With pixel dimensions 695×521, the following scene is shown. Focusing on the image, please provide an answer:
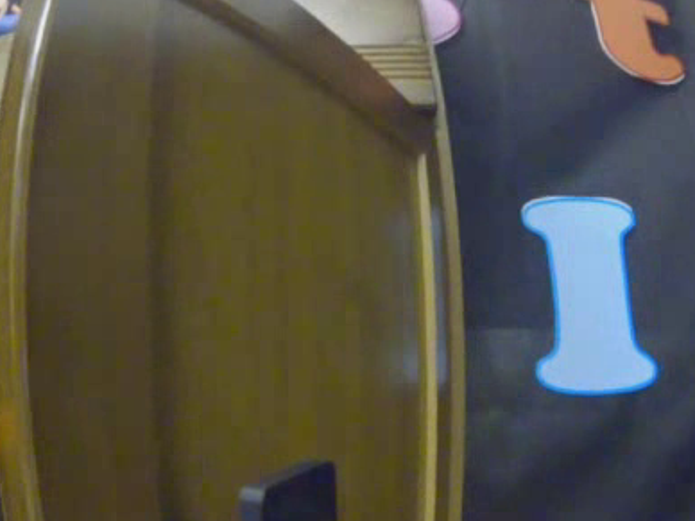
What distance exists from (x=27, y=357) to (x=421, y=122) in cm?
31.3

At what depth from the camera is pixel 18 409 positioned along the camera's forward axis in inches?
3.85

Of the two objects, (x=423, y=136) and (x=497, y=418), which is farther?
(x=497, y=418)

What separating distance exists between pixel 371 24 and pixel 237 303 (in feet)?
1.017

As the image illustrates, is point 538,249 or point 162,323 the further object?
point 538,249

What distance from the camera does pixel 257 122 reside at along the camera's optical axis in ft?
0.658

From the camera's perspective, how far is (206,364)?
157mm

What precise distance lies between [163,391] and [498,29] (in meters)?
0.912

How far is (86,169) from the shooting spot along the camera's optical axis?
4.88 inches

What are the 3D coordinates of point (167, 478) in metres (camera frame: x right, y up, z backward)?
(-0.046, -0.061, -0.130)

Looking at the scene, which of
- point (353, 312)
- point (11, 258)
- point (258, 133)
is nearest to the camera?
point (11, 258)

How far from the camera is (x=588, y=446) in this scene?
698 mm

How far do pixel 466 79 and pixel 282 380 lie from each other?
765 mm

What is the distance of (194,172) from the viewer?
0.545ft

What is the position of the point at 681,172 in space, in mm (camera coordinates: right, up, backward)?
(513, 194, -790)

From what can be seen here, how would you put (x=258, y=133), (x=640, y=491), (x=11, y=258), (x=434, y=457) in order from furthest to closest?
(x=640, y=491) → (x=434, y=457) → (x=258, y=133) → (x=11, y=258)

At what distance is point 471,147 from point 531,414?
425 millimetres

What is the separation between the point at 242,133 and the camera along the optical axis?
0.192m

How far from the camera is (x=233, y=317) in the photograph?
6.81 inches

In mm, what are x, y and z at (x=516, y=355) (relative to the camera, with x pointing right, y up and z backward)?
(225, -132, -728)

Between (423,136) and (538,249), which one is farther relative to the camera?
(538,249)

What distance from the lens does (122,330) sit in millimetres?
126

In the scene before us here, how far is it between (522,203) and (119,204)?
718 mm
